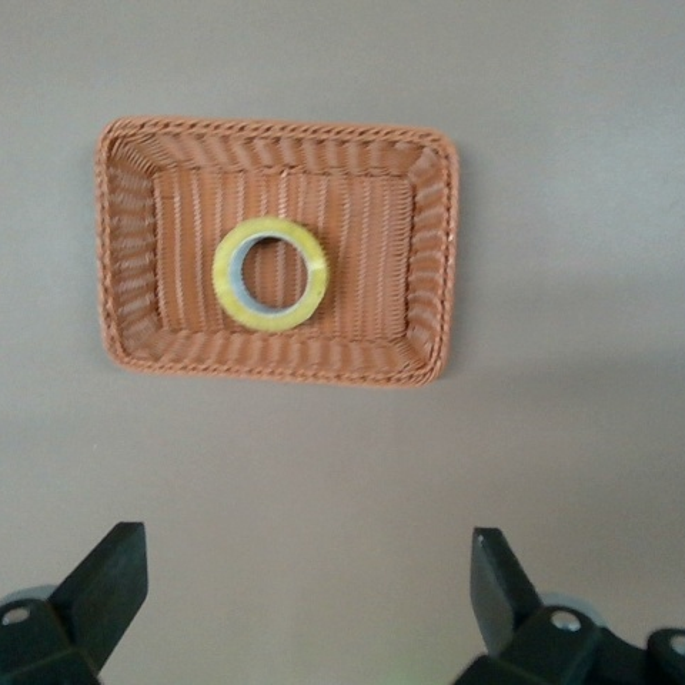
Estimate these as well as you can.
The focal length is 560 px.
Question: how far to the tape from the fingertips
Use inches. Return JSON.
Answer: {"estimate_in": 16.4}

